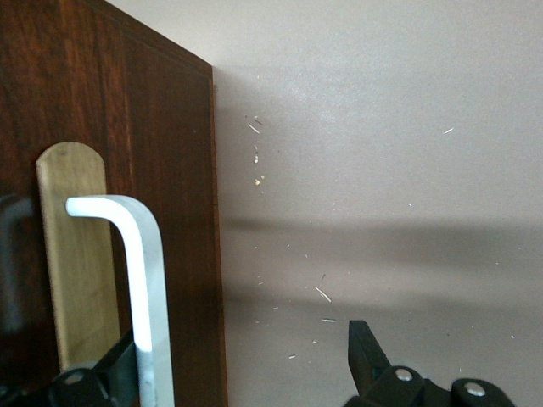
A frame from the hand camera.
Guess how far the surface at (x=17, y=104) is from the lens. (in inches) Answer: around 5 inches
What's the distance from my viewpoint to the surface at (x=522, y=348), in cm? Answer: around 23 centimetres
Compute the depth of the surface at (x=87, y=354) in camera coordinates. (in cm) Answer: around 13 centimetres
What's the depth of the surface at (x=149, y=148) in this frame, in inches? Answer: around 7 inches
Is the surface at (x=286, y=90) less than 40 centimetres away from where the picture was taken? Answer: yep
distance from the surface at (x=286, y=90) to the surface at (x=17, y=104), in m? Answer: around 0.18 metres
